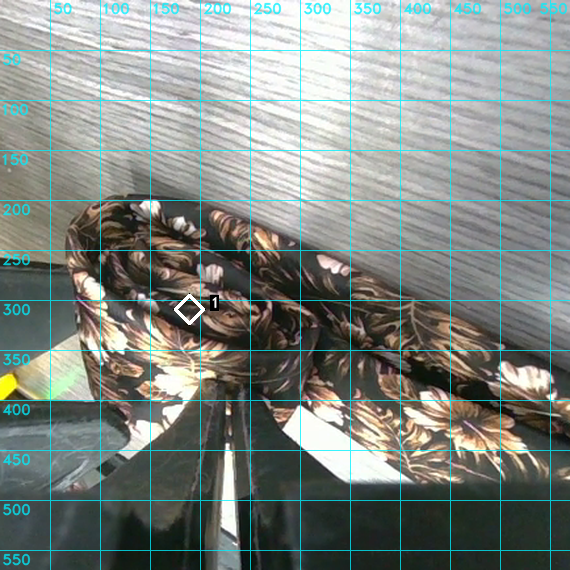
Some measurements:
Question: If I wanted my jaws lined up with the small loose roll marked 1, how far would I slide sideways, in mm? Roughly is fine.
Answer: left by 8

